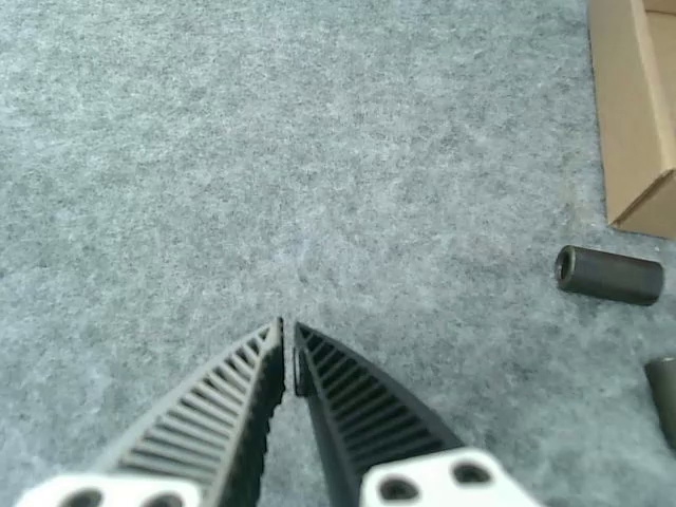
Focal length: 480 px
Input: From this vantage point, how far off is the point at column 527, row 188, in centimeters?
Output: 20.8 centimeters
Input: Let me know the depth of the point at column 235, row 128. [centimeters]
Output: 22.8 centimeters
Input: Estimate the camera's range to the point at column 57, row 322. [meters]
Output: 0.186 meters
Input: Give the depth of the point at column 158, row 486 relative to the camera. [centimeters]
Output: 7.1 centimeters
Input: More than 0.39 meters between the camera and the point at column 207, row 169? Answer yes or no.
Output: no
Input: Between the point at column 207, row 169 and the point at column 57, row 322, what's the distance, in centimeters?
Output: 8.8 centimeters
